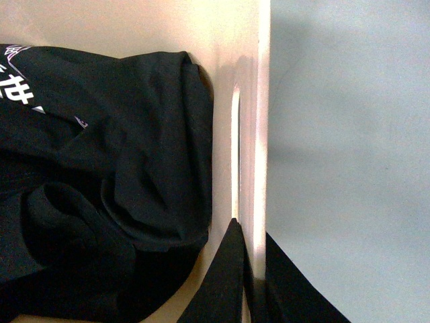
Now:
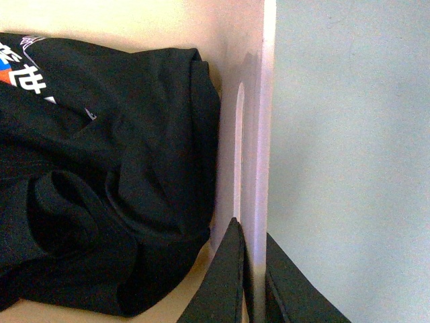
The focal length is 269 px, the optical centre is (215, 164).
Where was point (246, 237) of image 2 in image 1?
on the gripper
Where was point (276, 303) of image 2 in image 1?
on the gripper
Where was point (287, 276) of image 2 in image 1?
on the gripper
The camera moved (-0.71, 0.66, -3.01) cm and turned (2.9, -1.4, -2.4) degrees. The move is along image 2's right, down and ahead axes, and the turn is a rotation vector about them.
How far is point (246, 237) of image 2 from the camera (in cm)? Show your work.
In image 1: it moves with the camera, so can't triangulate
Depth ≈ 8.5 cm
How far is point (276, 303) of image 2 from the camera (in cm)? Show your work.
In image 1: it moves with the camera, so can't triangulate
Depth ≈ 6.6 cm
